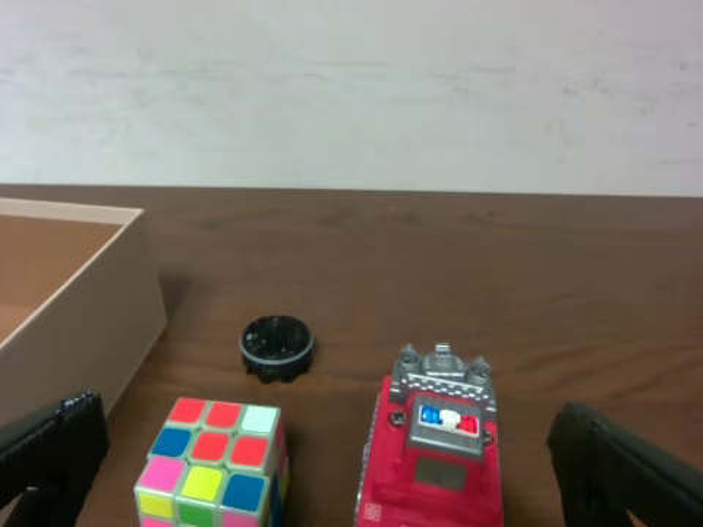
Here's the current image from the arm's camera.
**For the small black wheel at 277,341, the stationary target, which direction must the red toy fire truck be moved horizontally in the image?**
left

**which direction does the red toy fire truck need to be dragged to reach the colour cube at 213,483, right or left?**
left

**The small black wheel is the goal; which way does the colour cube at 213,483 move relative to the camera: farther or closer?**
farther

**Is the small black wheel narrow enough to fit between the fingers when they open to 9.1 centimeters?**
yep

**In the camera image, is the colour cube at 213,483 up or down from the small black wheel?**
down

**Tell me whether the small black wheel needs to go down or up in the image to reach the red toy fire truck.**
down

**Thinking about the red toy fire truck, would the small black wheel need to go farther away from the camera or closer to the camera to end up in the same spot?**
closer

